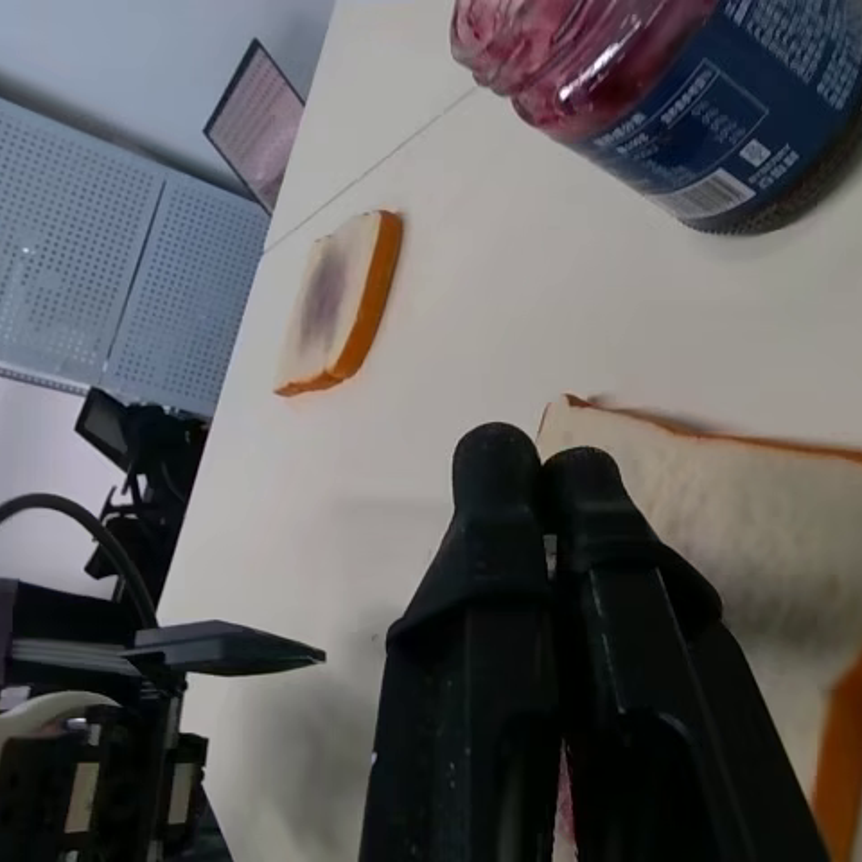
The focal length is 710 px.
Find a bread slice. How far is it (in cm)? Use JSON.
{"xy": [342, 297], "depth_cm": 40.9}
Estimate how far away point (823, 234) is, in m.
0.158
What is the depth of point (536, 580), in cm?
6.8
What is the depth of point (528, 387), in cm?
24.1
